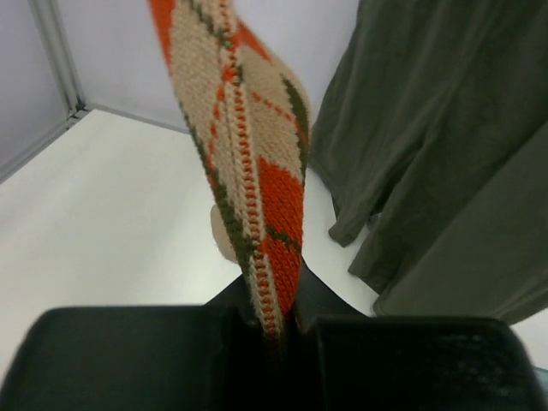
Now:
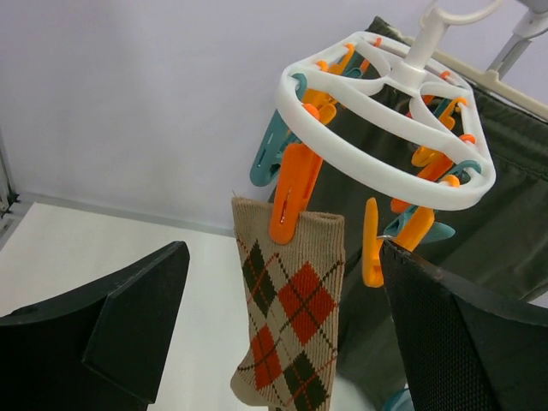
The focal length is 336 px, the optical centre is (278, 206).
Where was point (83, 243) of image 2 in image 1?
[125, 145]
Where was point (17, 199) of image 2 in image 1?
[84, 108]
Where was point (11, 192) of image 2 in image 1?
[80, 102]
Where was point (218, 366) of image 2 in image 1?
[229, 278]
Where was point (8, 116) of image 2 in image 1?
[68, 15]
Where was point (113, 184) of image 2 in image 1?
[162, 93]
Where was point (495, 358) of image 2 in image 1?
on the gripper
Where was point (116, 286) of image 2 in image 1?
on the gripper
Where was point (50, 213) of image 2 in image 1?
[104, 119]
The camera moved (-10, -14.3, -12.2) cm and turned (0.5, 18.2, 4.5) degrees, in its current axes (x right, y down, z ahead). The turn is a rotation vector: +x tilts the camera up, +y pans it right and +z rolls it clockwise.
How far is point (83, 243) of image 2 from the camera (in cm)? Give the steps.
Same point in image 1: (125, 145)
Lens distortion: small
Corrected for the turn = (125, 145) rotated by (-0.5, -18.2, -4.5) degrees = (-37, 154)
Parallax in x = -37 - 83 = -120 px
Pixels from centre = -37 - 278 = -315 px
Depth = (focal length × move right - pixels from centre × move ahead) / parallax = (336 × (-10) - (-315) × (-12.2)) / (-120) = (-3360 - 3843) / (-120) = -7203 / (-120) = 60.0 cm
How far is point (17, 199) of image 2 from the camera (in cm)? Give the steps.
Same point in image 1: (84, 108)
Lens distortion: small
Corrected for the turn = (84, 108) rotated by (-0.5, -18.2, -4.5) degrees = (-107, 107)
Parallax in x = -107 - 17 = -124 px
Pixels from centre = -107 - 278 = -385 px
Depth = (focal length × move right - pixels from centre × move ahead) / parallax = (336 × (-10) - (-385) × (-12.2)) / (-124) = (-3360 - 4697) / (-124) = -8057 / (-124) = 65.0 cm
